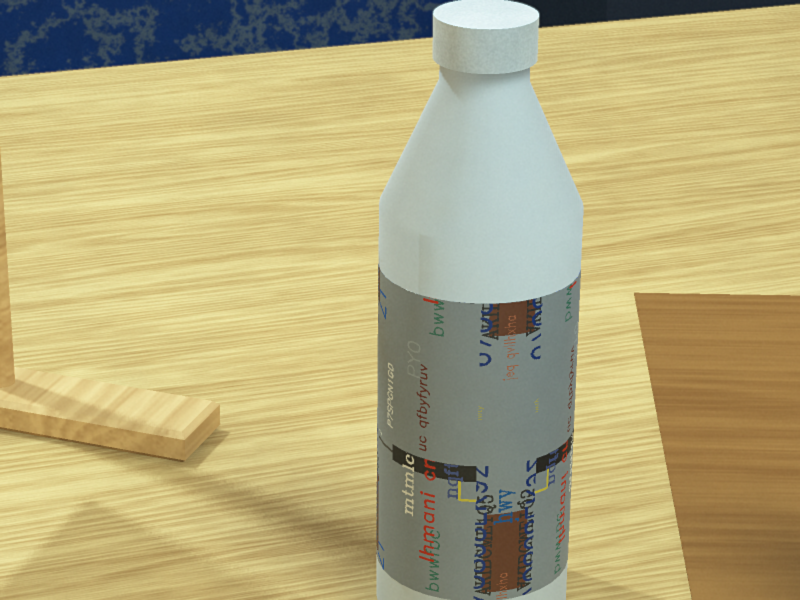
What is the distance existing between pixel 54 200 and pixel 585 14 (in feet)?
6.10

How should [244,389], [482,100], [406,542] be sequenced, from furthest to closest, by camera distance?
[244,389] → [406,542] → [482,100]

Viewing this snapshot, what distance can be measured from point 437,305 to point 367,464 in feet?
0.53

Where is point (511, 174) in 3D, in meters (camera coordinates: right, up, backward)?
(0.031, 0.035, -0.644)

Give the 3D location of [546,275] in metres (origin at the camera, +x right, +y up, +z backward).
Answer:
(0.042, 0.007, -0.653)

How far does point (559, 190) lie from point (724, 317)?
0.28 metres

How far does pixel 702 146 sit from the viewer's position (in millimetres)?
1108

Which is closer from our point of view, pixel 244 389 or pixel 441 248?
pixel 441 248

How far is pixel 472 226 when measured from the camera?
2.108 ft

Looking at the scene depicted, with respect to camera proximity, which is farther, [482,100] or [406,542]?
[406,542]

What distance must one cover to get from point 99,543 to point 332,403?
12.8 centimetres

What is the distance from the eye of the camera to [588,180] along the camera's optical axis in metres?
1.06

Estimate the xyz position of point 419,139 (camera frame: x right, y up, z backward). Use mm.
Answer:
(6, 46, -654)

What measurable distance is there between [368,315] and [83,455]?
158 mm

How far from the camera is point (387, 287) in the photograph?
0.67 metres

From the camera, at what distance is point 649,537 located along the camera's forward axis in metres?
0.76

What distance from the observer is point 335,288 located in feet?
3.10

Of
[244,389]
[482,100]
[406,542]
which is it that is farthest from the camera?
[244,389]

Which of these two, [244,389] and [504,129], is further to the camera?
[244,389]

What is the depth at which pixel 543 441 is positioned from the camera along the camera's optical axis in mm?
675

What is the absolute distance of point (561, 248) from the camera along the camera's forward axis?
2.146 feet

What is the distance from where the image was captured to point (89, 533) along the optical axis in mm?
755

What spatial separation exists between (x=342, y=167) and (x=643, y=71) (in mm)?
218
